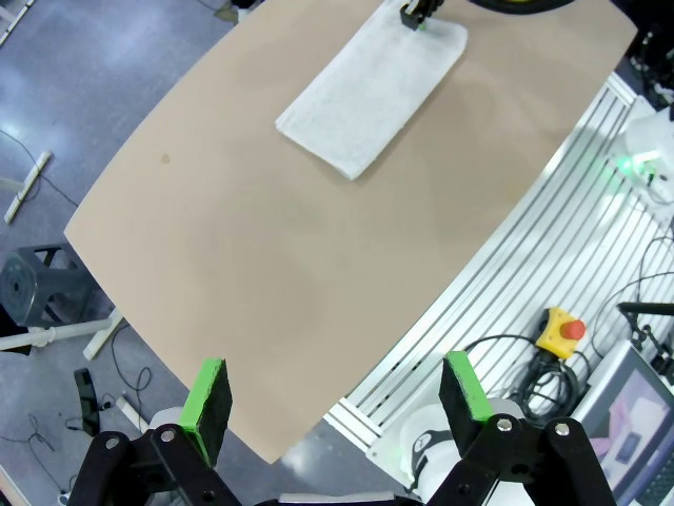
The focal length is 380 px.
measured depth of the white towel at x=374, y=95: 59.2 cm
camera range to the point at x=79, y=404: 155.8 cm
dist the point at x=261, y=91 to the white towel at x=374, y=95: 19.3 cm
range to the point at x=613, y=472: 59.4 cm
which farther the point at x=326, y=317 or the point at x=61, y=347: The point at x=61, y=347
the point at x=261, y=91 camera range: 60.8 cm
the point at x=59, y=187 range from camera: 160.5 cm
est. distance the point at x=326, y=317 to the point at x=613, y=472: 74.3 cm
